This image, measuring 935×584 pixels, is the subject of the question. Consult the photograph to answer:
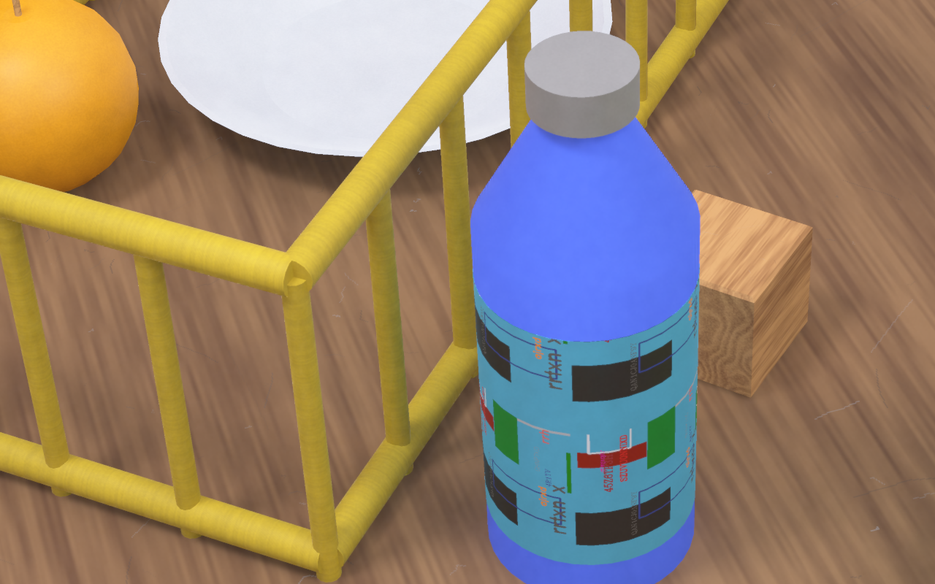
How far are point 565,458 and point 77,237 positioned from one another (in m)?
0.149

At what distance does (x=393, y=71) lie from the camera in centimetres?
92.9

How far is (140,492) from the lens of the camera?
750 millimetres

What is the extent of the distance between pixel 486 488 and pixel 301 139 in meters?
0.201

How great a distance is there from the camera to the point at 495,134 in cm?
90.2

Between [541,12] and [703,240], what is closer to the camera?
[703,240]

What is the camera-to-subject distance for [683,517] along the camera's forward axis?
2.373 feet

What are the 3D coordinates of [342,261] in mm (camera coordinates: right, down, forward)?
(-43, -10, 850)

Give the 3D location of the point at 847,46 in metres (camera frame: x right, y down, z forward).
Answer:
(0.144, -0.093, 0.935)

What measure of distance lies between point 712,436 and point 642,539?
73 mm

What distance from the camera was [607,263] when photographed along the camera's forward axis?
2.122ft

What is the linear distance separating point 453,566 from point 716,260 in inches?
5.09

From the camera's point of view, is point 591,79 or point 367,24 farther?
point 367,24

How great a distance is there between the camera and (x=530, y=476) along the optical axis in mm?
699

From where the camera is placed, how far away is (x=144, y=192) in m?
0.885

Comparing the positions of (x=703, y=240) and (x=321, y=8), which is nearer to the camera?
(x=703, y=240)

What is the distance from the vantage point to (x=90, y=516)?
0.761m
